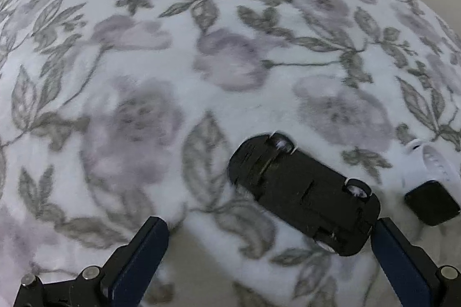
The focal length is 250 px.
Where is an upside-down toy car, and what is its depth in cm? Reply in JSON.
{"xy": [304, 195], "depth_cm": 11.6}
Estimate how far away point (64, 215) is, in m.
0.099
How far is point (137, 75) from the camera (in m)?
0.137
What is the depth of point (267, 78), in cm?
15.8
